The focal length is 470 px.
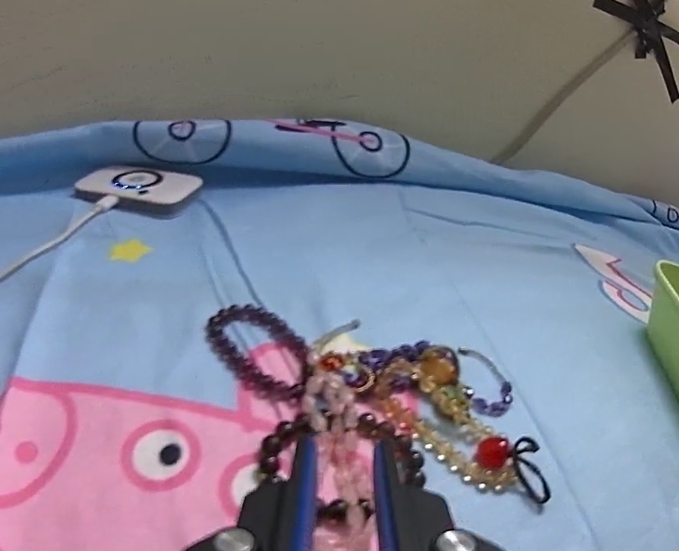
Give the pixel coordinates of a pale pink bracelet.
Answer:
(335, 548)

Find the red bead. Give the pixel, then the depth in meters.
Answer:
(491,453), 0.194 meters

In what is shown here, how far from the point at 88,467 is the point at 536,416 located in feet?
0.72

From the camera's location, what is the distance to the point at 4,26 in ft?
0.88

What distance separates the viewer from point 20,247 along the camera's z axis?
0.26m

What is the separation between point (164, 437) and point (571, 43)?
0.49 meters

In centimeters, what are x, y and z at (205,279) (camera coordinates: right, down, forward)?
(-7.9, 0.1, 27.1)

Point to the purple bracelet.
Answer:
(252, 351)

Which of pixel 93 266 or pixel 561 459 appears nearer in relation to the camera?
pixel 561 459

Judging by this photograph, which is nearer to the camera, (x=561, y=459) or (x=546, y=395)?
(x=561, y=459)

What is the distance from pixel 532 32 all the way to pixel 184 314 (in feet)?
1.31

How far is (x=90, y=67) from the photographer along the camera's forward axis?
0.32m

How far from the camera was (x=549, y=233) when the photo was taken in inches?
16.13

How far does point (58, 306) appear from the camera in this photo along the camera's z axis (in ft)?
0.75

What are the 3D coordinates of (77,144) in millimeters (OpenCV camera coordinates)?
(-211, -114, 331)

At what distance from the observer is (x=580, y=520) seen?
177 millimetres

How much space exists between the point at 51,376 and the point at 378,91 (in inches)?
13.40

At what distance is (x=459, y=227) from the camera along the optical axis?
38.3cm

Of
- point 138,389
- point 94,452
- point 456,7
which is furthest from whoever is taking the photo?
point 456,7

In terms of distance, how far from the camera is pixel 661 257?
461mm
